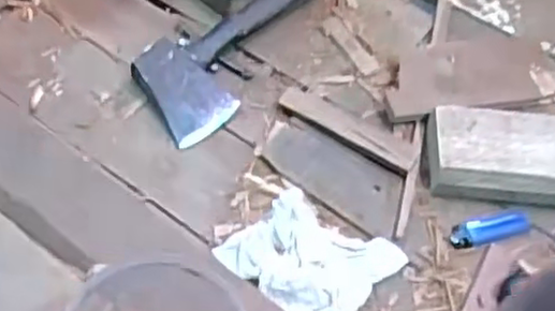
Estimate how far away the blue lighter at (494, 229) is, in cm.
68.9
